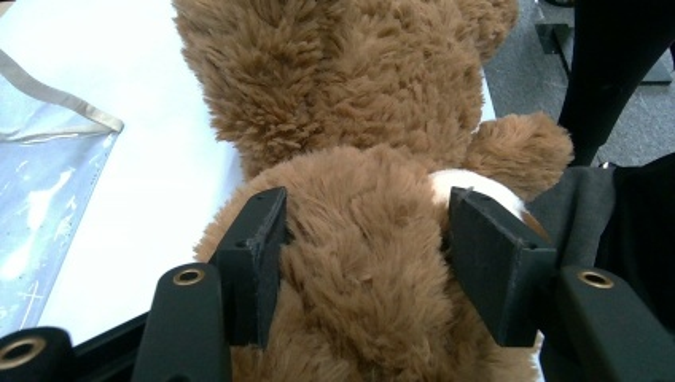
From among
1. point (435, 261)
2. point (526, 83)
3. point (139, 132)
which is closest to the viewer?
point (435, 261)

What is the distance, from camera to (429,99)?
0.535 feet

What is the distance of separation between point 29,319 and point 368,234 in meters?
0.225

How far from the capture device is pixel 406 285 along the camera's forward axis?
0.091 meters

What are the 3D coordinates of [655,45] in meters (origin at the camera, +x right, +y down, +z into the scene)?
(0.304, -0.140, 0.329)

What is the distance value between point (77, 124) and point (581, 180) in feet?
1.488

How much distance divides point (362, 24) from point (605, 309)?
0.142 metres

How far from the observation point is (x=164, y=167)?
0.251 meters

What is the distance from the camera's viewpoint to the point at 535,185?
0.170 metres

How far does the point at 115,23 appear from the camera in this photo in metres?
0.353

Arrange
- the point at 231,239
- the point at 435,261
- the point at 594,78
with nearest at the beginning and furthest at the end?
the point at 231,239 → the point at 435,261 → the point at 594,78

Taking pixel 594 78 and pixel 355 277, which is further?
pixel 594 78

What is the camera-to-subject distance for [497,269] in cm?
7.6

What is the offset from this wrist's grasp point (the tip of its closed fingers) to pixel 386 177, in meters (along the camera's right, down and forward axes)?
(0.006, -0.012, 0.000)

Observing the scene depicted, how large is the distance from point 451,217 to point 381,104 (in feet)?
0.240

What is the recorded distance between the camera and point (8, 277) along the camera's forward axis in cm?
21.6

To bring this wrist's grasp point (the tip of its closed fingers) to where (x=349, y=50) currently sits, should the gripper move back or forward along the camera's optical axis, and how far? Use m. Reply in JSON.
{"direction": "forward", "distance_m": 0.044}

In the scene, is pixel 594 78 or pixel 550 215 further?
pixel 594 78

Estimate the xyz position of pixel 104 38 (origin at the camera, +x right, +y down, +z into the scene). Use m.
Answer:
(-0.231, -0.151, 0.339)

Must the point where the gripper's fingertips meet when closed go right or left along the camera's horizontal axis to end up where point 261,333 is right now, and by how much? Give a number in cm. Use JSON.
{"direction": "left", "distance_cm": 2.6}

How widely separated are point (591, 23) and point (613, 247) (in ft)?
0.697

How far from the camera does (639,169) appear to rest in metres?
0.321

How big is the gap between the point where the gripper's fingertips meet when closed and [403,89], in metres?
0.075

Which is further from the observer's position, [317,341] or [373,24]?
[373,24]

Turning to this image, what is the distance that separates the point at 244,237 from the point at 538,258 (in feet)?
0.200

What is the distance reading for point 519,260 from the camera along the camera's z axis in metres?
0.070

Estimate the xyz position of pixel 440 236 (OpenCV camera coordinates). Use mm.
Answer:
(31, 14, 104)
